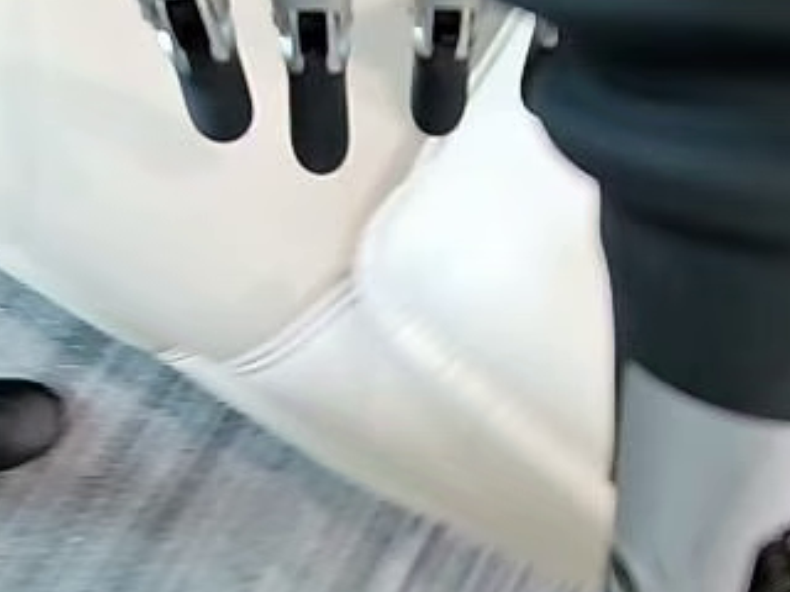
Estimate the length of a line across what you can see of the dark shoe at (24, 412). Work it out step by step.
Actual span ≈ 6.0 cm
Edges: (21, 380), (29, 459)
Span in the image = √((29 − 21)² + (459 − 380)²) = 79 px
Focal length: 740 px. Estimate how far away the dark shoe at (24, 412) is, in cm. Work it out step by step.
Depth = focal length × actual span / span in the image = 740 × 6.0 / 79 = 56.2 cm
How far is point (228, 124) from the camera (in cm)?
16.6
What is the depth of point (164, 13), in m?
0.139
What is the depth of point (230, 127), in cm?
16.6
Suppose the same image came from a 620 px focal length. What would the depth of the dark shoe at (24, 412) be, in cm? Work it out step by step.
Depth = focal length × actual span / span in the image = 620 × 6.0 / 79 = 47.1 cm
